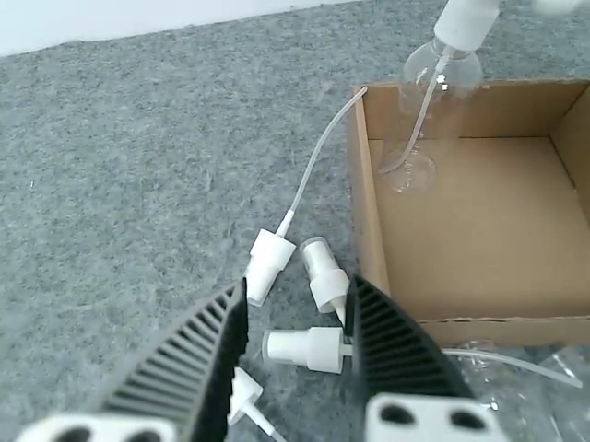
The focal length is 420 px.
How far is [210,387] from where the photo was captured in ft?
0.28

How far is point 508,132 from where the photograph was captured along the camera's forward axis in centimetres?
34.3

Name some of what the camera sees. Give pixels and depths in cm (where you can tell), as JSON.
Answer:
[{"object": "table", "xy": [138, 138], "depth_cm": 36.4}, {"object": "cardboard box", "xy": [361, 183]}]

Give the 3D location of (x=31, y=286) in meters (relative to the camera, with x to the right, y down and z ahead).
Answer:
(-0.186, 0.044, 0.294)

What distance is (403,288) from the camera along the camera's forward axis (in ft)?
0.96

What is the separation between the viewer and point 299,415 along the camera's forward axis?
24.1cm

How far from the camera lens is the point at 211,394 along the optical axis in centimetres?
8.7

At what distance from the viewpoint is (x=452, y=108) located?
26.7cm

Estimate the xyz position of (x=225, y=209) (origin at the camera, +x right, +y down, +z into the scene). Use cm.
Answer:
(-5.5, -1.1, 32.5)

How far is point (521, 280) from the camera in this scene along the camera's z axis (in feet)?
0.95

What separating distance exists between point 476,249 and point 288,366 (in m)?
0.16

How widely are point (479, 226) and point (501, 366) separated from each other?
0.11 m

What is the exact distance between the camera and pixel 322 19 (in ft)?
1.42

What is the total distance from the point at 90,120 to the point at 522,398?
39.2 cm

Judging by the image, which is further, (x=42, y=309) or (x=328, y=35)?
(x=328, y=35)

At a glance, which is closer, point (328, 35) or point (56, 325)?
point (56, 325)

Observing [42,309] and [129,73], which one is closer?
[42,309]

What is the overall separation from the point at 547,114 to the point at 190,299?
30.4cm
